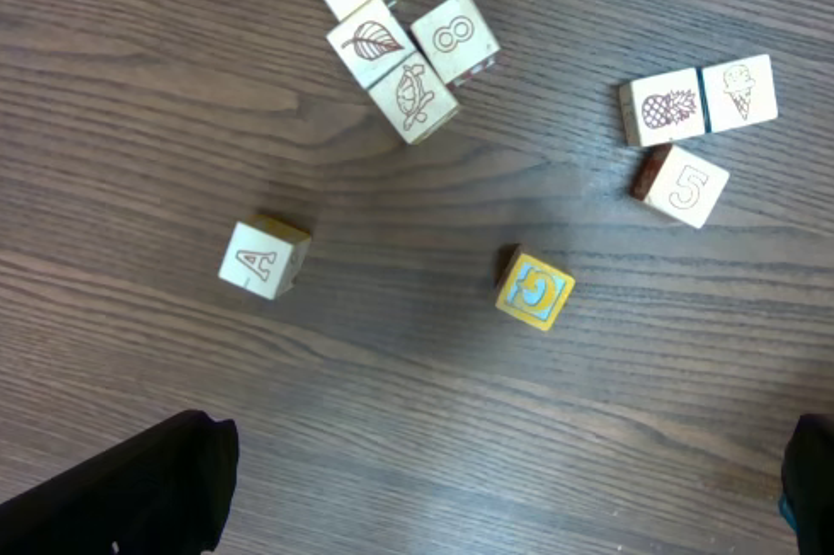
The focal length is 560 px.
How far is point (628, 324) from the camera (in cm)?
29.8
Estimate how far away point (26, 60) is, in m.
0.28
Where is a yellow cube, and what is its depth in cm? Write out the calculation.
Pixel: (538, 285)
Opposite edges: (504, 275), (563, 306)
Size in the image = √((563 - 504)² + (306 - 275)²) = 67 px
Actual size ≈ 3.2 cm
Distance = focal length · actual size / size in the image = 560 · 3.2 / 67 = 26.7 cm
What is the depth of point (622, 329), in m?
0.30
